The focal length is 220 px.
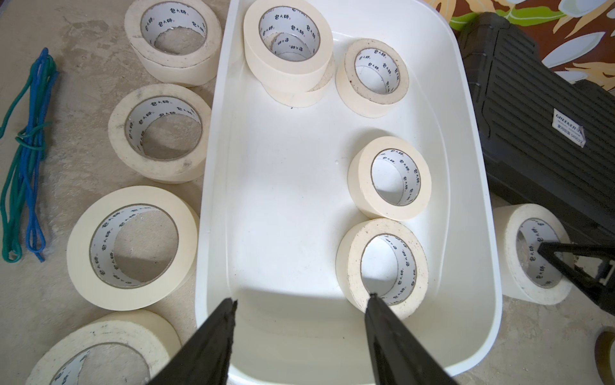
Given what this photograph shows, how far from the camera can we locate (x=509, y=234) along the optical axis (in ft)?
0.877

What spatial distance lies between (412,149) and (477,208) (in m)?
0.109

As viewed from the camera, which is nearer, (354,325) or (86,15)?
(354,325)

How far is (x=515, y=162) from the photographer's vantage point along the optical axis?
0.320 meters

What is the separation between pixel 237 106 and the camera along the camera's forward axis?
0.281m

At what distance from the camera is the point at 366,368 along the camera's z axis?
0.212 meters

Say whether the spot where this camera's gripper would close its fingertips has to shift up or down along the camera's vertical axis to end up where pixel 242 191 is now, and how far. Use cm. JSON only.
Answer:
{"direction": "up", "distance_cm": 4.8}

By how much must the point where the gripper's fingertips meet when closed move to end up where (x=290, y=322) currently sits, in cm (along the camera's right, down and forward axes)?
(-1.8, 10.2, 16.8)

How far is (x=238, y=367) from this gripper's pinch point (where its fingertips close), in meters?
0.128

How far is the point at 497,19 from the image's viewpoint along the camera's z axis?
0.383 m

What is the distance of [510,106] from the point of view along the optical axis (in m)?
0.340

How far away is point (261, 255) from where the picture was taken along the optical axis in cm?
27.7

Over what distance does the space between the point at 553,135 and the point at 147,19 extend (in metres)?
0.627

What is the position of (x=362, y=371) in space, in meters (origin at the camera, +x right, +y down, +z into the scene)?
(0.055, 0.164, 0.207)

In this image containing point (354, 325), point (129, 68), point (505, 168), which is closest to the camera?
point (354, 325)

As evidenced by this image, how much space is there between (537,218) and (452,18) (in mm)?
380

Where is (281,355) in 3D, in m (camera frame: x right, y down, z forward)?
(-0.023, 0.154, 0.212)

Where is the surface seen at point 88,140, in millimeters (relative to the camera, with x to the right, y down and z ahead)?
(-267, -56, 265)

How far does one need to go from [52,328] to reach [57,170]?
6.26 inches

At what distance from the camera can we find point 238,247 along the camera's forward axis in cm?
27.0

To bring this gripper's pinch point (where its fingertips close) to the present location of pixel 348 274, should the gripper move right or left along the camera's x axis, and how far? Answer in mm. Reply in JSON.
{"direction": "right", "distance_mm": 53}

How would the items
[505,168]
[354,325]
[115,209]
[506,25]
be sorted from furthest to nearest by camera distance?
[506,25]
[505,168]
[354,325]
[115,209]

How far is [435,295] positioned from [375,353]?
0.885 feet

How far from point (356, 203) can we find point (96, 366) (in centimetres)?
34.2

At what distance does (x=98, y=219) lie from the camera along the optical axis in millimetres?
219

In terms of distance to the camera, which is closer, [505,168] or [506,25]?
[505,168]

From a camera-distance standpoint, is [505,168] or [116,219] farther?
[505,168]
